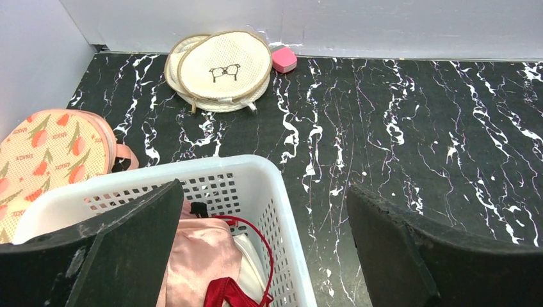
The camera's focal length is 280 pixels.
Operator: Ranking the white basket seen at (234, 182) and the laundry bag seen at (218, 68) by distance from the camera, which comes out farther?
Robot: The laundry bag is further away.
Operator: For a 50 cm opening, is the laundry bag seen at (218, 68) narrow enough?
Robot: yes
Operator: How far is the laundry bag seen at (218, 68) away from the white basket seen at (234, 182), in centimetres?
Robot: They're about 25.9 cm apart.
